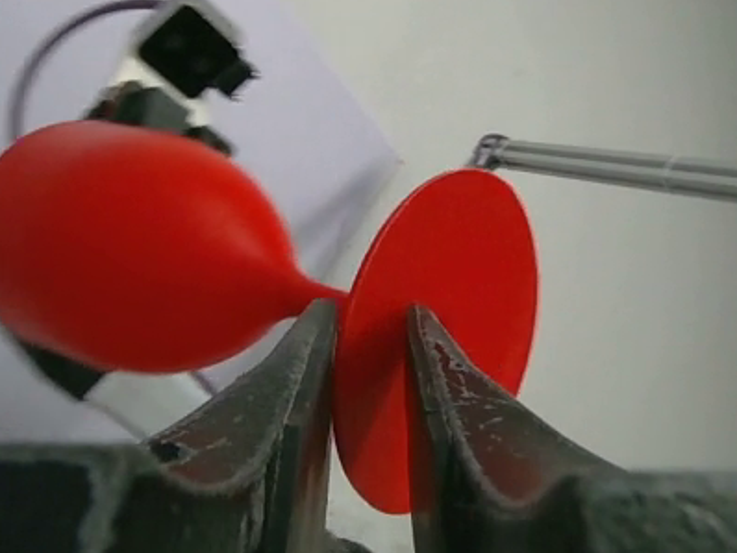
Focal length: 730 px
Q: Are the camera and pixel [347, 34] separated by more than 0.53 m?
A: yep
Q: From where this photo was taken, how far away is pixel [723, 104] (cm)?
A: 165.5 cm
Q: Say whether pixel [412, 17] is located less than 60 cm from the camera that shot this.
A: nope
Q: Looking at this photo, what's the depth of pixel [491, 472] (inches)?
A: 2.8 in
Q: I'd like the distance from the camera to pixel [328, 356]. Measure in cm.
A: 11.8 cm
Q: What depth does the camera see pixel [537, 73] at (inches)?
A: 49.9 in
